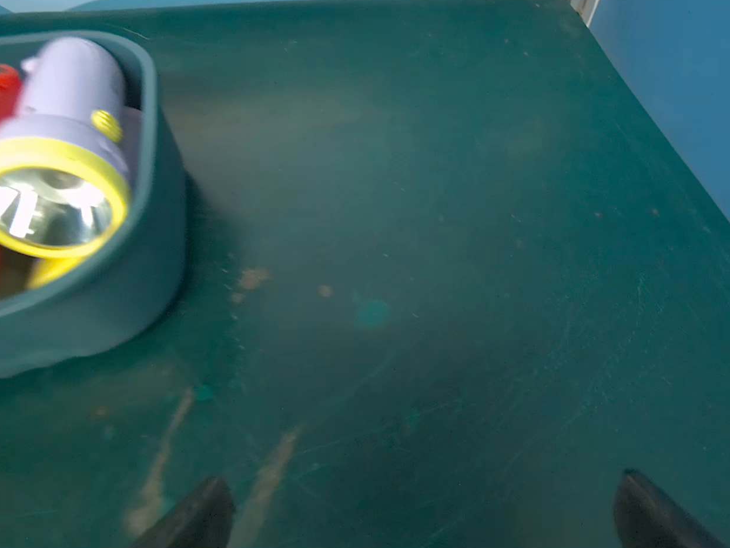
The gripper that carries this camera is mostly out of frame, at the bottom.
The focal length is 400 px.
Q1. how far forward along the approach axis is the lilac flashlight at (60,128) relative to the finger tips
A: 0.166m
B: 0.275m
C: 0.101m
A1. C

Q2. on the wrist cam picture how far up or down is the lilac flashlight at (60,128) from where the fingers aim
A: up by 0.070m
B: down by 0.070m
A2. A

